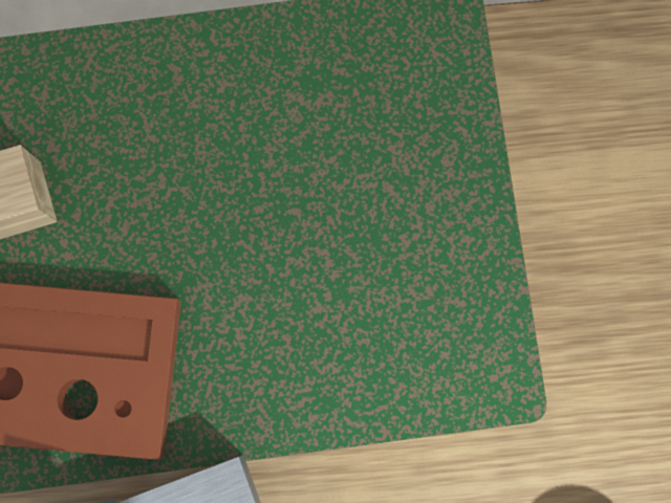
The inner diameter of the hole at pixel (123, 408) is 1.1 cm.
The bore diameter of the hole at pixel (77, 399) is 2.5 cm.
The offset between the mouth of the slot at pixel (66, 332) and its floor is 0.4 cm.
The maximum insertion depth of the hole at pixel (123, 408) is 0.6 cm.
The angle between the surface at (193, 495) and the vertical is 90 degrees.
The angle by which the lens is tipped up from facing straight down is 8 degrees.
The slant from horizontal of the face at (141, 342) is 0 degrees.
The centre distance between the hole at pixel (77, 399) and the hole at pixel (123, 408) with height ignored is 2.9 cm.
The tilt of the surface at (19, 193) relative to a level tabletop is 0 degrees.
